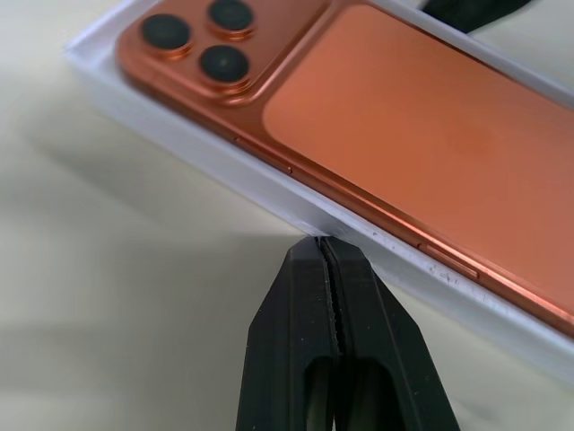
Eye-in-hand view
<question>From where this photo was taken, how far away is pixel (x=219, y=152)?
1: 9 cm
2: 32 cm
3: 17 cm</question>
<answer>1: 9 cm</answer>
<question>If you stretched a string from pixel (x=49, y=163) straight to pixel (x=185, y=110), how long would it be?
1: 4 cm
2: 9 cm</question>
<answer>1: 4 cm</answer>
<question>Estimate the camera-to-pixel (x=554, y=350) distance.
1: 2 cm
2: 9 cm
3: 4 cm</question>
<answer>2: 9 cm</answer>
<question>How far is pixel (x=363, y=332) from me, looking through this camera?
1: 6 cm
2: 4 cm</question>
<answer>1: 6 cm</answer>
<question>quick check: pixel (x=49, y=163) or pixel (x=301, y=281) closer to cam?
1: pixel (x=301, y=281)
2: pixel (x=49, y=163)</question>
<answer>1: pixel (x=301, y=281)</answer>
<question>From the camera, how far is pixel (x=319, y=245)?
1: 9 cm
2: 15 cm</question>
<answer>1: 9 cm</answer>
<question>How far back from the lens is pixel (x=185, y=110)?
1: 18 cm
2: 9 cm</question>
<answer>2: 9 cm</answer>
